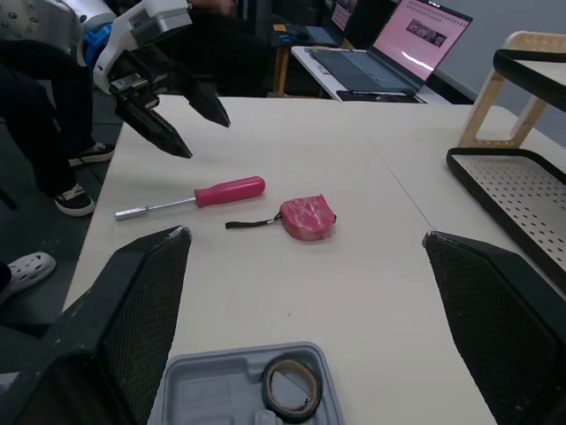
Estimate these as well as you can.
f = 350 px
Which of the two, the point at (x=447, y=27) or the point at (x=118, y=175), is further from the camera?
the point at (x=447, y=27)
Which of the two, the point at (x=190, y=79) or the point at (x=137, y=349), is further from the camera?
the point at (x=190, y=79)
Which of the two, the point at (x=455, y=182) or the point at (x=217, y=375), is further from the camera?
the point at (x=455, y=182)
